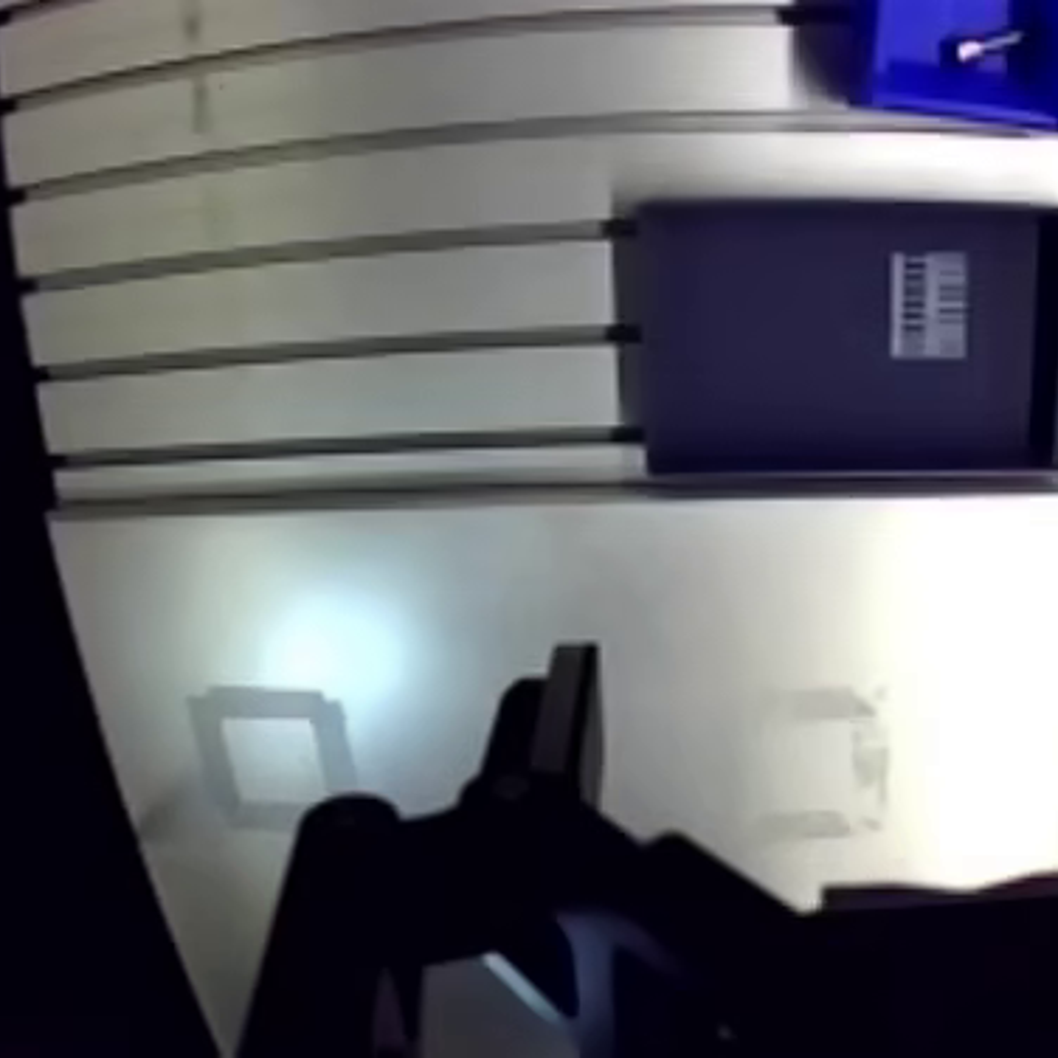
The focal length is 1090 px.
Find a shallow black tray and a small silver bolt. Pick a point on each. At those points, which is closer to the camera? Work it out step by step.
Shallow black tray: at (755, 367), depth ≈ 50.3 cm
Small silver bolt: at (980, 52), depth ≈ 44.2 cm
Depths: 44.2 < 50.3
Closer to the camera: small silver bolt
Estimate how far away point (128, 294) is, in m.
0.49
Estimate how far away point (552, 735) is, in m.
0.14
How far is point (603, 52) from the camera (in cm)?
45.5
